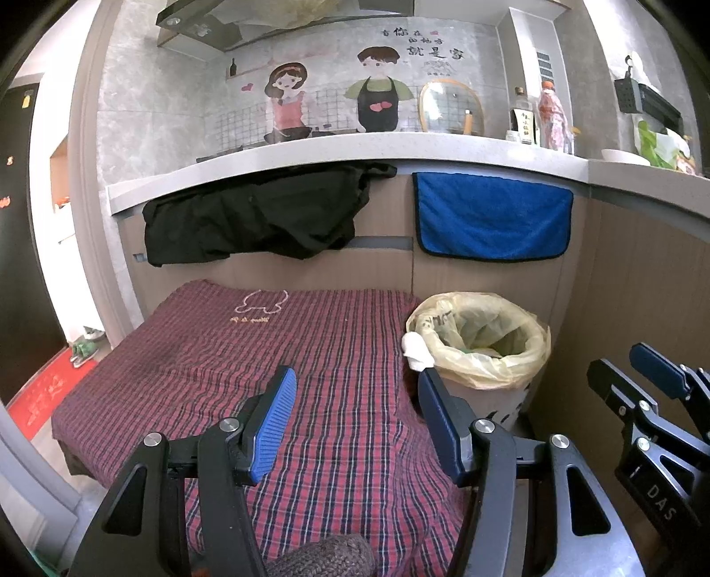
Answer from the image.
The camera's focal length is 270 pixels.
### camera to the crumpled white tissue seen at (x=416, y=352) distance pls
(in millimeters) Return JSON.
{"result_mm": 404}

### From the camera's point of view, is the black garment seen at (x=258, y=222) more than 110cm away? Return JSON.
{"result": false}

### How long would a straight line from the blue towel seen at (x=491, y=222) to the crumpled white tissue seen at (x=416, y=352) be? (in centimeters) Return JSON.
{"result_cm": 30.6}

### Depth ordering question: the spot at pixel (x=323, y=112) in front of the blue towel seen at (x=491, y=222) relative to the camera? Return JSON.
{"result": false}

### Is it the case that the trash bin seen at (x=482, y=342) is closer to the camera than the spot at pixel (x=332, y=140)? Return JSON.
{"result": false}

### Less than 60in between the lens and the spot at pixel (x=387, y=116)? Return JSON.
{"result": true}

